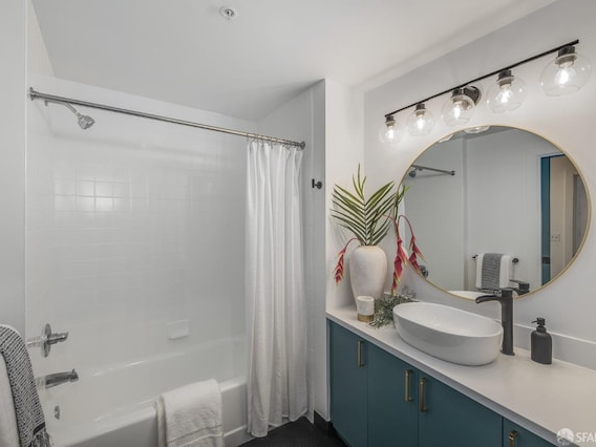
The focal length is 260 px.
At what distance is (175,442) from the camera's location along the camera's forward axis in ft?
4.54

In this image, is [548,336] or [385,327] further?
[385,327]

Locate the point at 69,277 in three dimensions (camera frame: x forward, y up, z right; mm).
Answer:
(1858, -390, -1652)

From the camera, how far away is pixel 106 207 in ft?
6.49

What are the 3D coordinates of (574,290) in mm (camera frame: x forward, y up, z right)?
(1133, -279, 1155)

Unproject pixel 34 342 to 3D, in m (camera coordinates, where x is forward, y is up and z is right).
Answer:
(1.16, -0.54, -1.19)

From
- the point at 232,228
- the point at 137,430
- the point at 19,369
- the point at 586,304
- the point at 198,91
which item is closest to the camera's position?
the point at 19,369

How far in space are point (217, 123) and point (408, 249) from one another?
6.51ft

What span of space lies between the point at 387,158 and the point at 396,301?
952mm

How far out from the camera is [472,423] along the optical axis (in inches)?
38.5

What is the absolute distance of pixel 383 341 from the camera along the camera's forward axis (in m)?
1.34

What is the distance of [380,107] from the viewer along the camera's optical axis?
6.19 feet

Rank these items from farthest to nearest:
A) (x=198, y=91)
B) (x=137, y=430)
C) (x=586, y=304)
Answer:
(x=198, y=91), (x=137, y=430), (x=586, y=304)

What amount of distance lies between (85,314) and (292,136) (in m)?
2.06

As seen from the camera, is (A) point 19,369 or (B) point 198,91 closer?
(A) point 19,369

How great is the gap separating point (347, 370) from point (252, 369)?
61cm

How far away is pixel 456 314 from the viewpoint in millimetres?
1421

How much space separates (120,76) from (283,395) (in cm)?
246

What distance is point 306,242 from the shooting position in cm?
194

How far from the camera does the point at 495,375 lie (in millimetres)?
1045

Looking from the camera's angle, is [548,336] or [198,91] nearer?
[548,336]

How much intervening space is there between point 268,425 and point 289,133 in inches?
83.2

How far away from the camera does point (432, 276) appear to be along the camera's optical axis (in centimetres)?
160
